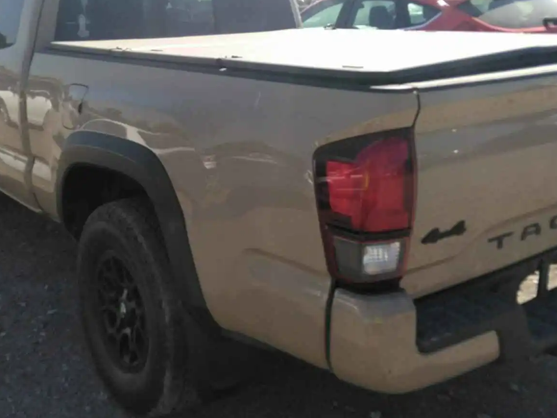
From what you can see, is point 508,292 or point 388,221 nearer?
point 388,221

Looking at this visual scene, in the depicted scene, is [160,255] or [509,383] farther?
[509,383]

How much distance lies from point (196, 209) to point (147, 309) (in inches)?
21.1

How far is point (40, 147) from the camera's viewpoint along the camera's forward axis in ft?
11.7

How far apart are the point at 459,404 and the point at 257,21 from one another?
2519mm

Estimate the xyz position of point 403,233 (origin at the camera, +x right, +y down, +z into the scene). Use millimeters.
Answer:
(348, 68, 2069)

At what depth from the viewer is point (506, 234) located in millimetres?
2397

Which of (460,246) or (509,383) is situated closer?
(460,246)

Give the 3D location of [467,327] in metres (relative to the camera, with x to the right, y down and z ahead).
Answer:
(0.56, 0.35, 2.25)

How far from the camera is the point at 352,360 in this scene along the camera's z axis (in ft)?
6.94

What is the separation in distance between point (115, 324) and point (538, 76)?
1975 millimetres

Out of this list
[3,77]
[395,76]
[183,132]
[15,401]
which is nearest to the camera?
[395,76]

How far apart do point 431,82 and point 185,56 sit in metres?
0.96

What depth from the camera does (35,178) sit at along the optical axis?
12.1 feet

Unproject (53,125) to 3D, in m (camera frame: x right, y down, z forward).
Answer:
(-1.05, -0.39, 3.37)

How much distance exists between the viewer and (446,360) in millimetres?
2214

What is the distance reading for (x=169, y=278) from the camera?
9.05 feet

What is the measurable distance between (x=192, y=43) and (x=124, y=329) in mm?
1330

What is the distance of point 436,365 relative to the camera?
220 cm

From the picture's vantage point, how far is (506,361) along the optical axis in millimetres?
2398

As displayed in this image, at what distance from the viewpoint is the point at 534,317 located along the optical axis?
2.66 meters

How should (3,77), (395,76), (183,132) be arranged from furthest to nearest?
(3,77) > (183,132) > (395,76)

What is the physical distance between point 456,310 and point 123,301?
1.44 metres
